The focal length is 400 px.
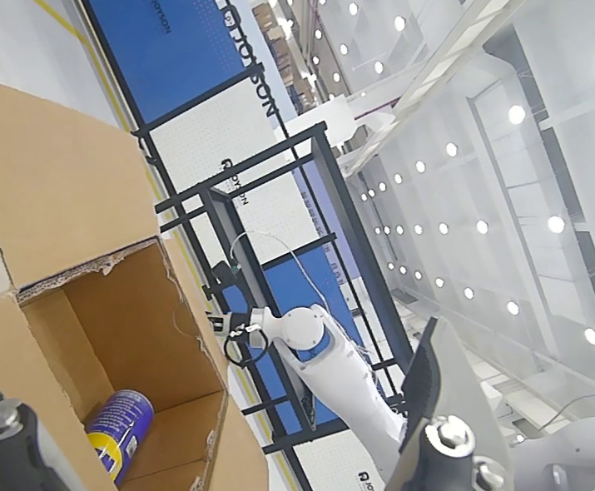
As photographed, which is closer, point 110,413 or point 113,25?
point 110,413

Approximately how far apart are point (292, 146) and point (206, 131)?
239.9cm

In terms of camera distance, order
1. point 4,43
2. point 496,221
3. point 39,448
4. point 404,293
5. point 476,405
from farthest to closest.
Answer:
point 404,293 → point 496,221 → point 4,43 → point 476,405 → point 39,448

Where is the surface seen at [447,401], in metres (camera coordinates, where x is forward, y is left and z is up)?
(0.096, -0.036, -0.037)

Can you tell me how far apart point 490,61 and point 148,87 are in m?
3.823

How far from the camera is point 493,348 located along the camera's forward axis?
6.361m

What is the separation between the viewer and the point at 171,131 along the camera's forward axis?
10.775ft

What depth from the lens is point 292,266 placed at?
127.77 inches

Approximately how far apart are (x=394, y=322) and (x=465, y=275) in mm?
6007

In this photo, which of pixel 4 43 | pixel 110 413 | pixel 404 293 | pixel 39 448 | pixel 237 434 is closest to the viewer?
pixel 39 448

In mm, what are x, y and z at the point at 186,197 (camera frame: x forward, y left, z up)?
(1087, 301, 132)

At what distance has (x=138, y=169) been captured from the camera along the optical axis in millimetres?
436

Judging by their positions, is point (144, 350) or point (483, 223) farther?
point (483, 223)

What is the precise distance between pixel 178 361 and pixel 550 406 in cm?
636.0

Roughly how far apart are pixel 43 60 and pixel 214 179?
1.998 m

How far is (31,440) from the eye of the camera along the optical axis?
0.222 feet

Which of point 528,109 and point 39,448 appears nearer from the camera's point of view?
point 39,448

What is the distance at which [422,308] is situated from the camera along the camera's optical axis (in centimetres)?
669.9

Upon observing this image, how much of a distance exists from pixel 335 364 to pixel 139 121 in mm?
3202

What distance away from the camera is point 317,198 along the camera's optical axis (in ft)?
10.723

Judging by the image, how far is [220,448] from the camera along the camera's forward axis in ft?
1.294

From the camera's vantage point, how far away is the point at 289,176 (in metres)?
3.196

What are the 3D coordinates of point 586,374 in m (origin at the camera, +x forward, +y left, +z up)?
(5.295, -3.669, -1.635)
